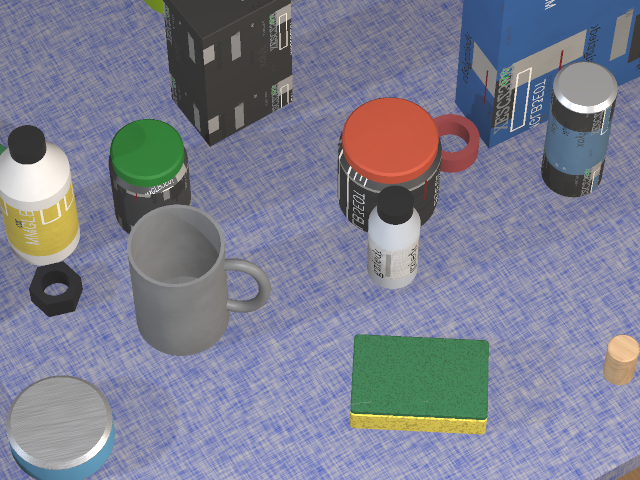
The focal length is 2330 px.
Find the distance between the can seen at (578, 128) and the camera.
1.92 m.

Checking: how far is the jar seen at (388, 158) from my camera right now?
Estimated at 1.92 m.

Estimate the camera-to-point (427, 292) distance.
Maybe 1.96 m.

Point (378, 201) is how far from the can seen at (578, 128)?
0.18 m or so.

